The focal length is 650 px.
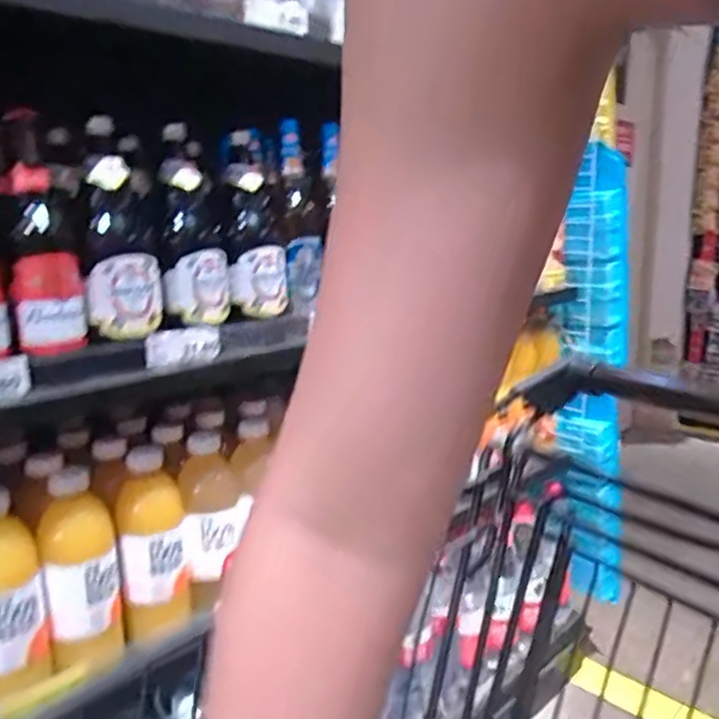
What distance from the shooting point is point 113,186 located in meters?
0.703

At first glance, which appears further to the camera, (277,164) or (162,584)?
(277,164)

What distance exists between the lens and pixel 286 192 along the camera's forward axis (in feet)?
2.895

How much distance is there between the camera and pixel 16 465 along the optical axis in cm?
81.4

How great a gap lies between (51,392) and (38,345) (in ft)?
0.156

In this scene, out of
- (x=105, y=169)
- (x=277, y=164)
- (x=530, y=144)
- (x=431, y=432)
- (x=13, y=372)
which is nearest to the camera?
(x=530, y=144)

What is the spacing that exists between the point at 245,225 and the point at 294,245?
0.078 meters

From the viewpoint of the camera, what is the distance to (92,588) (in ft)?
2.318

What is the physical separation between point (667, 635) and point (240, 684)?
0.253 metres

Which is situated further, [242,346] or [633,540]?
[242,346]

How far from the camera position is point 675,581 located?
0.380 meters

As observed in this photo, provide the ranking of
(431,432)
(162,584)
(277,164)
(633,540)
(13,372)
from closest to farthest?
(431,432)
(633,540)
(13,372)
(162,584)
(277,164)

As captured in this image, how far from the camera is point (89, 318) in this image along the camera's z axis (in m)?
0.671

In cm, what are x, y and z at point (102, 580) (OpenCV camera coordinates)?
(-28.8, 24.8, 71.6)

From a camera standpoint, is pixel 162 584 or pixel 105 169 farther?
pixel 162 584

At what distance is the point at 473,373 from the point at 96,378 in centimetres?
52.3

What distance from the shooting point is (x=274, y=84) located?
0.841 meters

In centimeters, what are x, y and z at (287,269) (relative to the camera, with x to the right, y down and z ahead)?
(-9.5, -11.8, 85.1)

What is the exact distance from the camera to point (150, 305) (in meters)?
0.710

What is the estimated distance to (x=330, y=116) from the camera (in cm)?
91.7

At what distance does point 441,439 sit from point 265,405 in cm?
77.2

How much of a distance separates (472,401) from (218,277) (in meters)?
0.573

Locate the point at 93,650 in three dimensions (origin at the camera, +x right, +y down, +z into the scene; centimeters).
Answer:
(-30.0, 32.8, 71.7)
